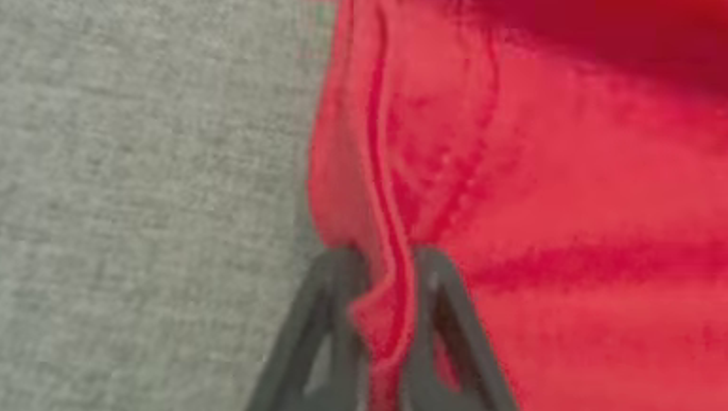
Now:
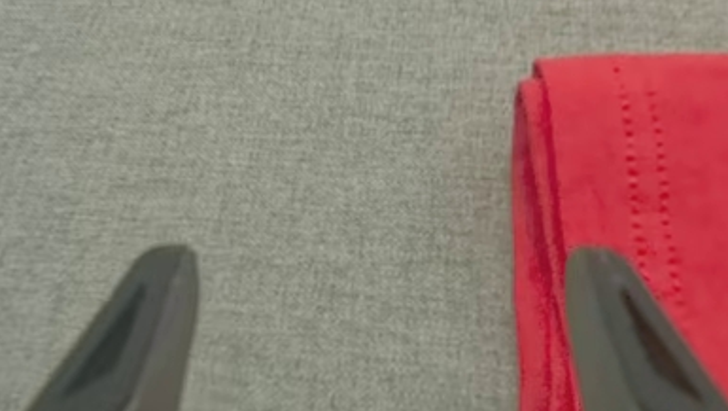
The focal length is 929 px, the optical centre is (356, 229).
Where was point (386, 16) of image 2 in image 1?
[99, 154]
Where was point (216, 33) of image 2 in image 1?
out of view
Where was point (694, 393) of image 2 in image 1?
on the gripper
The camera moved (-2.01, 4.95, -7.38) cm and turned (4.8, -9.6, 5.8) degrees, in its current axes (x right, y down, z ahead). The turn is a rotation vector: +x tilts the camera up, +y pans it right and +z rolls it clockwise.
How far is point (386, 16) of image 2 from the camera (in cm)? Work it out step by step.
In image 1: (99, 154)
Lens distortion: small
With the camera's turn undone = (99, 154) rotated by (-4.8, 9.6, -5.8) degrees = (259, 251)
Shift in y = 251 − 16 = 235 px
Pixels from centre = 251 − 229 = 22 px
Depth = (focal length × move down − pixels from centre × move ahead) / shift = (929 × 4.95 − 22 × (-7.38)) / 235 = (4598.55 − (-162.36)) / 235 = 4760.91 / 235 = 20.3 cm
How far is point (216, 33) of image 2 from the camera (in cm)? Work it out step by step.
In image 1: out of view, so can't triangulate
Estimated depth ≈ 20.1 cm
